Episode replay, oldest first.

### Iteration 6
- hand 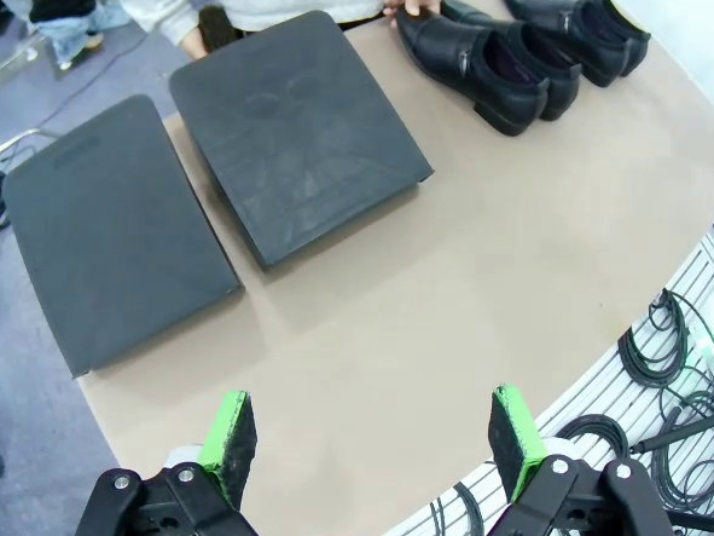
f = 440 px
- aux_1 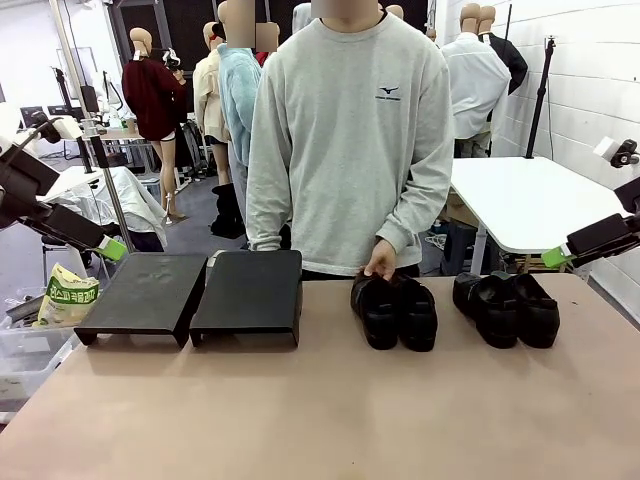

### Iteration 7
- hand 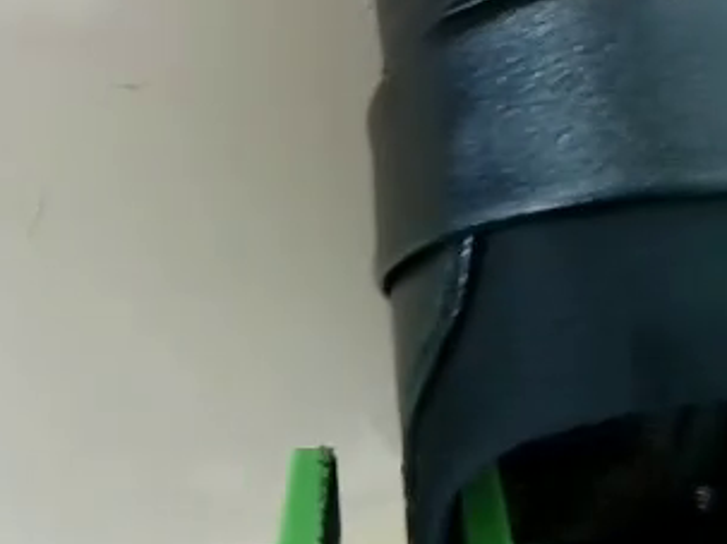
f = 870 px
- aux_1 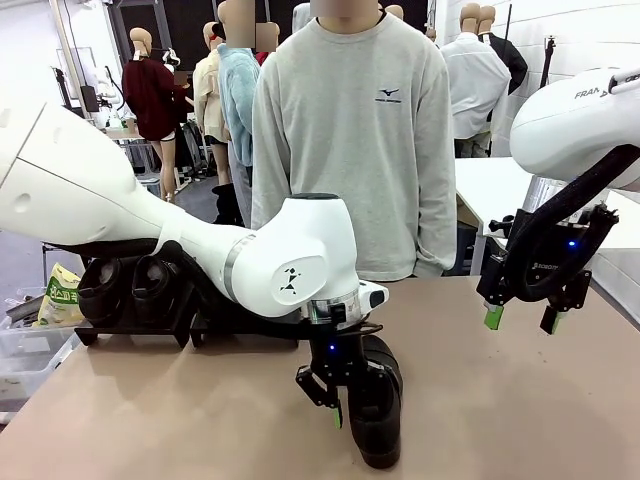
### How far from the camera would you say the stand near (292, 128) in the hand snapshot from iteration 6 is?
45.4 cm.

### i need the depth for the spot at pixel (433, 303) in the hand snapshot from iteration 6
49.5 cm.

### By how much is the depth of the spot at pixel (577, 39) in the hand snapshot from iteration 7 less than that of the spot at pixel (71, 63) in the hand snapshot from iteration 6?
163.3 cm.

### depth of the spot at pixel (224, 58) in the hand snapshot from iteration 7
15.4 cm.

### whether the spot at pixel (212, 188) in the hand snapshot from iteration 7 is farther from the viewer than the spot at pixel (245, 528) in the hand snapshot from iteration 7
No.

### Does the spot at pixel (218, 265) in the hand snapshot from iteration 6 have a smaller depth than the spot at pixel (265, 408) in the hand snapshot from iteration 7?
No.

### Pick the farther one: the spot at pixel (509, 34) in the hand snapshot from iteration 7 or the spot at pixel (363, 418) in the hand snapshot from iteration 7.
The spot at pixel (363, 418) in the hand snapshot from iteration 7.

